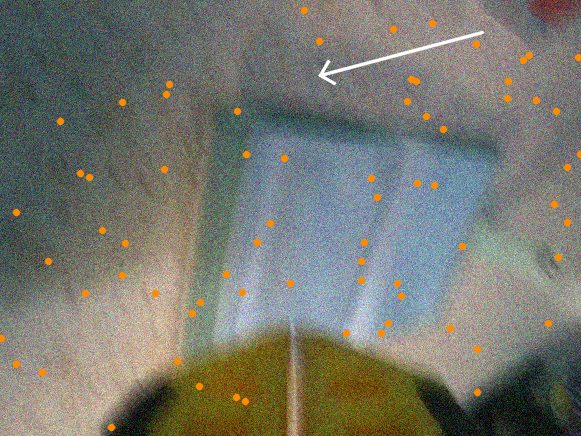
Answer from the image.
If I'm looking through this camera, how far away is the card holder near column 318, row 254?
Around 126 mm.
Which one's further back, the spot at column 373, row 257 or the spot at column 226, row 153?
The spot at column 373, row 257.
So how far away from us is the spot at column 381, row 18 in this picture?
Around 112 mm.
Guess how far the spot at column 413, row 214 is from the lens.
Around 152 mm.
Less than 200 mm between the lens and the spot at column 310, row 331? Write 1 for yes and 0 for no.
1
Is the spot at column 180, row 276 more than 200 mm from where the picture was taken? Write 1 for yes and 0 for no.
0
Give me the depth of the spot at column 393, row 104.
Around 130 mm.
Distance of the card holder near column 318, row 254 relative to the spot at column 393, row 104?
Around 62 mm.
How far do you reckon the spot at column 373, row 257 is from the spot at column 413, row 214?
Around 26 mm.
